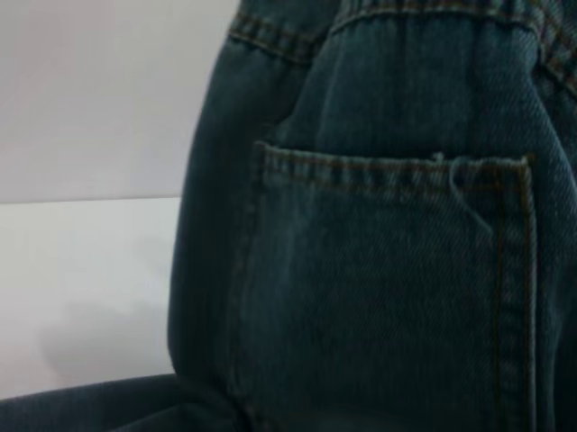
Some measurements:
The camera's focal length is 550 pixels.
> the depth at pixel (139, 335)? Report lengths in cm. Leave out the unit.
32.4
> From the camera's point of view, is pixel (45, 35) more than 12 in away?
Yep.
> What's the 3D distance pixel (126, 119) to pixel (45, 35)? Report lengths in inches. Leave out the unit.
4.4
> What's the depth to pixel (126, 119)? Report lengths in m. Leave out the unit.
0.502
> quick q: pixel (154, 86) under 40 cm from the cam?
Nope.
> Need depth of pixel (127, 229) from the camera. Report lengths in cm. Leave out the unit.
49.2
